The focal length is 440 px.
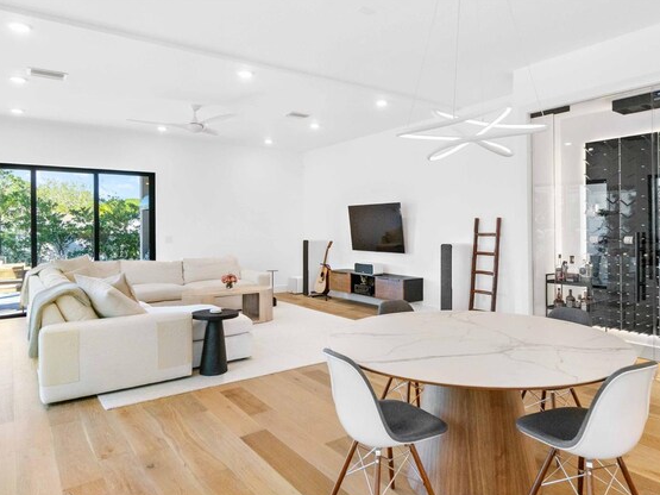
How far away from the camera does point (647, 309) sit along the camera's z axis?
431 centimetres

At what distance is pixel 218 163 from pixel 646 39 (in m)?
6.81

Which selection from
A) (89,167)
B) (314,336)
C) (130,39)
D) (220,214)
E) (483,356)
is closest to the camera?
(483,356)

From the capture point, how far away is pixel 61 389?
336 centimetres

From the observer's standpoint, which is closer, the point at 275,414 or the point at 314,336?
the point at 275,414

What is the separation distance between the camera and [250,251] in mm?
8943

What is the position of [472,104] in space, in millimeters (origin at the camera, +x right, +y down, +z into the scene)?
(1950, -1956, 5953)

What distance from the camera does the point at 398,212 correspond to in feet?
23.5

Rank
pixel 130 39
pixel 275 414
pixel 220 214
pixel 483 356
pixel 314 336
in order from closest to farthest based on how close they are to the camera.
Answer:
pixel 483 356 → pixel 275 414 → pixel 130 39 → pixel 314 336 → pixel 220 214

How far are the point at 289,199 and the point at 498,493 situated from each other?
7.96 metres

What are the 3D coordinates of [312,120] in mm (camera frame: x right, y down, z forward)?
(-277, -1982, 6856)

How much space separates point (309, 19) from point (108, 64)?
2316mm

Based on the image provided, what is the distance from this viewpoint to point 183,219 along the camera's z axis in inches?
318

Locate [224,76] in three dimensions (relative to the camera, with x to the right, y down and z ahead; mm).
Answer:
(-1169, -1888, 4859)

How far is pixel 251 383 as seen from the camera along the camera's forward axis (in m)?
3.83

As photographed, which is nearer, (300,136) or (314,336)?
(314,336)

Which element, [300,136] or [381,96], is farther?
[300,136]

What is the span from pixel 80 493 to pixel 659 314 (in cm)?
492

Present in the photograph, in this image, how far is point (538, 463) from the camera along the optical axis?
2.46m

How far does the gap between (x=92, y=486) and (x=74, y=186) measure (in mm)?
6164

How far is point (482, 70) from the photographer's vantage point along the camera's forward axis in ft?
15.4

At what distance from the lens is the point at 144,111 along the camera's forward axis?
20.7 ft

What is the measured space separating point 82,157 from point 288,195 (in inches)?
153
